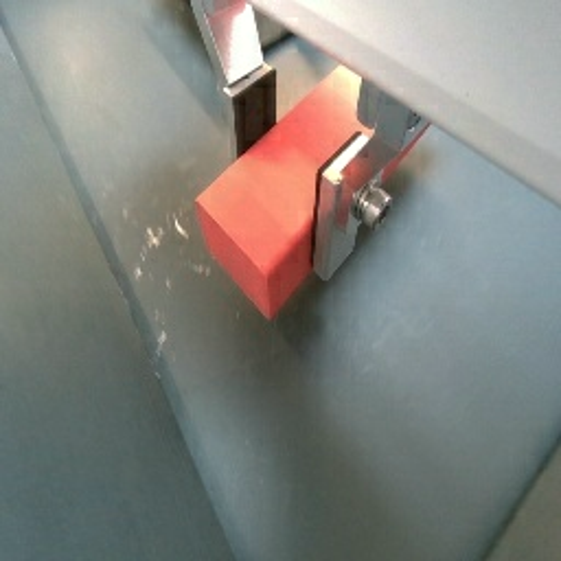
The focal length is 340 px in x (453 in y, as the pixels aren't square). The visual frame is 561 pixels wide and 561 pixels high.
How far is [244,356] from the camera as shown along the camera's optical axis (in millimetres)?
162

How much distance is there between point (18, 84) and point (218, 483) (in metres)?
0.233

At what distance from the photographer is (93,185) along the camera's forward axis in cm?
20.8

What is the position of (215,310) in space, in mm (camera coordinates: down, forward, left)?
(11, 172, 29)

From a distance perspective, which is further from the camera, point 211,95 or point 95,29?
point 95,29

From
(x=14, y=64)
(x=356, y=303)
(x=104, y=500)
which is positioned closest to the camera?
(x=104, y=500)

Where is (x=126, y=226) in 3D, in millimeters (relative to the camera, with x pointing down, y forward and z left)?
(-23, 195, 85)

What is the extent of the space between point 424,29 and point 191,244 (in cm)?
14.8

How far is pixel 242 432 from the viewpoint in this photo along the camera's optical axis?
0.148 meters

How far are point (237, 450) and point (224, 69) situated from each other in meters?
0.117

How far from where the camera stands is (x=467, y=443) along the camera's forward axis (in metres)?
0.144

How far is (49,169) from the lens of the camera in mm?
188

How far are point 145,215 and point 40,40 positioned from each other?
0.180 m

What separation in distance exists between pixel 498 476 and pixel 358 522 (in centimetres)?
6.0

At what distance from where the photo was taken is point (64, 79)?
0.252 meters

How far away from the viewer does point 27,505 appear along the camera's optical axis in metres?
0.094

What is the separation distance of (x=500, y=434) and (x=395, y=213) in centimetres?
9.7

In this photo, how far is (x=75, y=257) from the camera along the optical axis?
16.0cm

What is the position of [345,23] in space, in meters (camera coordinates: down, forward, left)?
(-0.042, 0.073, -0.015)

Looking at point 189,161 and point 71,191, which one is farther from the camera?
point 189,161

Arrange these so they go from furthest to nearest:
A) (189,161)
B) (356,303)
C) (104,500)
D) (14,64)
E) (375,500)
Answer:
(14,64)
(189,161)
(356,303)
(375,500)
(104,500)

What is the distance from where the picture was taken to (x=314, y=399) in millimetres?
153

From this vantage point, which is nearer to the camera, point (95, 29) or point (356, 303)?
point (356, 303)
